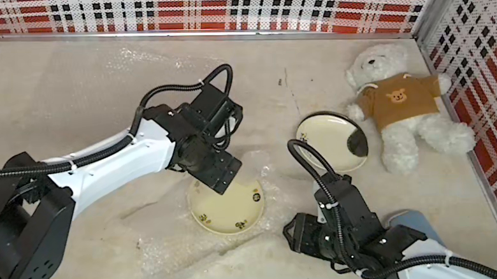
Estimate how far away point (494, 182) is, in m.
0.997
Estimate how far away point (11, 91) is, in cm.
112.5
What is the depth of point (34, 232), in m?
0.472
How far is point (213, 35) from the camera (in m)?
1.326
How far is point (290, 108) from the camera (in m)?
1.089
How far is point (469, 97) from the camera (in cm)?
108.3
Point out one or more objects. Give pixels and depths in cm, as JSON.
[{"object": "white teddy bear brown shirt", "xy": [406, 107], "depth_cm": 99.8}]
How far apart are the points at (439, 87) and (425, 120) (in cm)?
8.0
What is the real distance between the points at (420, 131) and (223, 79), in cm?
44.3
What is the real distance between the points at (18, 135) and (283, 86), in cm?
63.0
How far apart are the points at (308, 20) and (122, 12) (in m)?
0.504
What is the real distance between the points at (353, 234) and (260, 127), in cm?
40.1
